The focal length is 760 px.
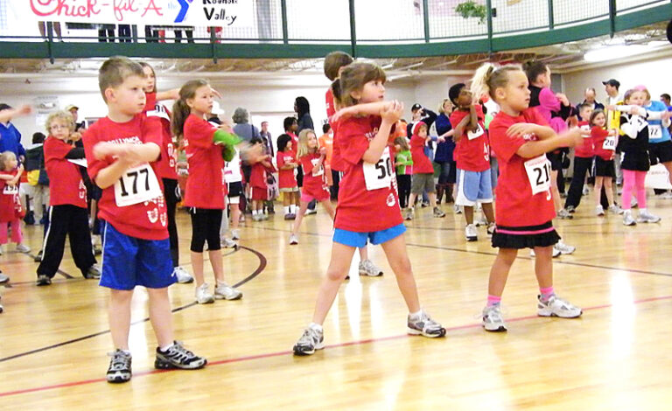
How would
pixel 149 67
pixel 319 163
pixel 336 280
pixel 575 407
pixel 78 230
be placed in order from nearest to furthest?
pixel 575 407
pixel 336 280
pixel 149 67
pixel 78 230
pixel 319 163

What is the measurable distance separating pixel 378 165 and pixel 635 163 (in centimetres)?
604

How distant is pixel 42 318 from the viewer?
5.27 meters

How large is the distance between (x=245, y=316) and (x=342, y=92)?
1.73 meters

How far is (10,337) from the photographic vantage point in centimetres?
471

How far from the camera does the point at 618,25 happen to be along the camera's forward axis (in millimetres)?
14859

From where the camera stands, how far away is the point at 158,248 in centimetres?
369

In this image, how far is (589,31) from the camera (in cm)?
1545

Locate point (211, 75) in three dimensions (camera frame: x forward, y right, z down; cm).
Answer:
(1811, -298, -311)

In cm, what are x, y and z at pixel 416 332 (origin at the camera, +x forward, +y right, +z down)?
(413, 44, 69)

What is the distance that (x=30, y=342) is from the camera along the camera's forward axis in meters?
4.52

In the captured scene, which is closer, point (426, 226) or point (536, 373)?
point (536, 373)

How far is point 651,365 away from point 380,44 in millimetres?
14391

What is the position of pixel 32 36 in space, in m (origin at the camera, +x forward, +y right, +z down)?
(14.22, -5.70, -3.18)

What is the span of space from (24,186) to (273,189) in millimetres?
5511

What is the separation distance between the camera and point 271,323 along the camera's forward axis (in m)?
4.70

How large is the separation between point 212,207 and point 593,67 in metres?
16.2

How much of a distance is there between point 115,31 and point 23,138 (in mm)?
4177

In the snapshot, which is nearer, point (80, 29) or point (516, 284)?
point (516, 284)

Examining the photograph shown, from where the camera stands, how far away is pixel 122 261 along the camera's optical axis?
359cm

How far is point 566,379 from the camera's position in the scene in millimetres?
3188

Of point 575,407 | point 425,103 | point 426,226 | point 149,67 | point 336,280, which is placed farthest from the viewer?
point 425,103

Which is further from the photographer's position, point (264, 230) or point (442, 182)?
point (442, 182)
